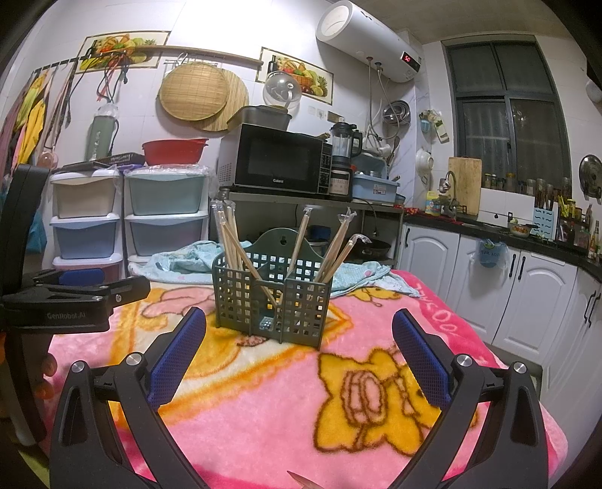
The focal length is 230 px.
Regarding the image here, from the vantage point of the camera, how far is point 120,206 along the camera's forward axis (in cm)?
68.7

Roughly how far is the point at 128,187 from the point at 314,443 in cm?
92.4

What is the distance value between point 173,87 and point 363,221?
1579 millimetres

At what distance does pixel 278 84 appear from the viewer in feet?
3.67

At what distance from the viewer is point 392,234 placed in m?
1.52

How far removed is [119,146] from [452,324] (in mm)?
1428

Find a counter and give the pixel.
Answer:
(506, 236)

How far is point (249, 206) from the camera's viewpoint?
1265mm

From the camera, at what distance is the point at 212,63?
92.1 centimetres

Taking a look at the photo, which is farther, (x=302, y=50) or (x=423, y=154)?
(x=423, y=154)

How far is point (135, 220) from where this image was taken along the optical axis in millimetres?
683

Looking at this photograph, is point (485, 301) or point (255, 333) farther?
point (485, 301)

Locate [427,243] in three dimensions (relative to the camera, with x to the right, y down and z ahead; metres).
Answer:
(0.819, -0.022, 1.316)

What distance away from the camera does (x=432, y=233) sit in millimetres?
1279

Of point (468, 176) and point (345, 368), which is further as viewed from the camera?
point (468, 176)

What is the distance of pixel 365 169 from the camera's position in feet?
4.64

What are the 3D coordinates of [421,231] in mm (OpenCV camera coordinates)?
(796, -98, 1344)

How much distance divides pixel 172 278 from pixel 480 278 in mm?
1439
